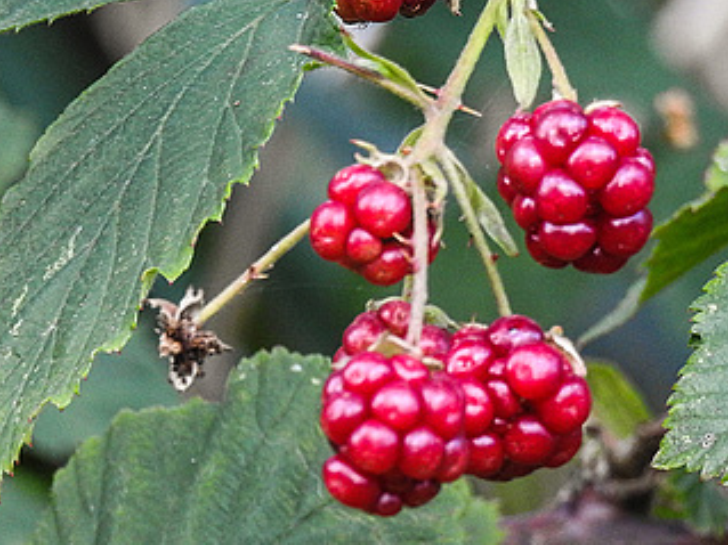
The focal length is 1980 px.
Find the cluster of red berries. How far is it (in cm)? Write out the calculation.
Pixel: (446, 409)
Opposite edges: (322, 427), (585, 386)
Size in the image = √((585 - 322)² + (427 - 386)²) = 266 px
True size ≈ 2.1 cm
Depth = focal length · true size / size in the image = 1980 · 2.1 / 266 = 15.6 cm
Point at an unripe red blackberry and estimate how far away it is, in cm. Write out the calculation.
Pixel: (578, 183)
Opposite edges: (539, 108), (619, 267)
Size in the image = √((619 - 539)² + (267 - 108)²) = 178 px
True size ≈ 1.6 cm
Depth = focal length · true size / size in the image = 1980 · 1.6 / 178 = 17.8 cm
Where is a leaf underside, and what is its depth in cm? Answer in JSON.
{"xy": [117, 213], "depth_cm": 17.9}
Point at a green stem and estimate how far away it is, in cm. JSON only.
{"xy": [475, 46], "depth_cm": 16.9}
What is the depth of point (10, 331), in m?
0.178
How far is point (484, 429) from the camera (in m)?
0.166
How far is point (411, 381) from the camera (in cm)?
15.5
